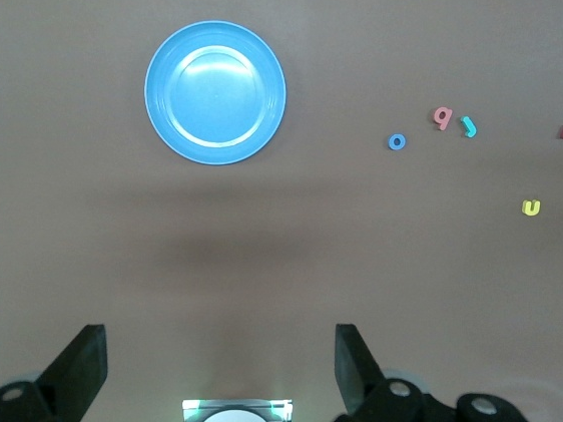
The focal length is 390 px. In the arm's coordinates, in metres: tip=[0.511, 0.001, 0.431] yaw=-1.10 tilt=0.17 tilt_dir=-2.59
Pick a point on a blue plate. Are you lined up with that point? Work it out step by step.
Blue plate: at (215, 83)
Where the gripper would land: (235, 155)
Gap right in the image ≈ -0.025 m
Gap up in the image ≈ 0.103 m
Image right, in the arm's axes = (cos(yaw), sin(yaw)) = (cos(-1.10), sin(-1.10)) = (0.454, -0.891)
Image up, in the arm's axes = (-sin(yaw), cos(yaw)) = (0.891, 0.454)
Move = gap right * image right + gap up * image up = -0.025 * (0.454, -0.891) + 0.103 * (0.891, 0.454) = (0.080, 0.069) m
Goal = tip + move = (0.511, 0.001) + (0.080, 0.069) = (0.591, 0.070) m
Length of the move = sqrt(0.080^2 + 0.069^2) = 0.106 m
Lined up (within 0.02 m)? 0.106 >= 0.02, so no
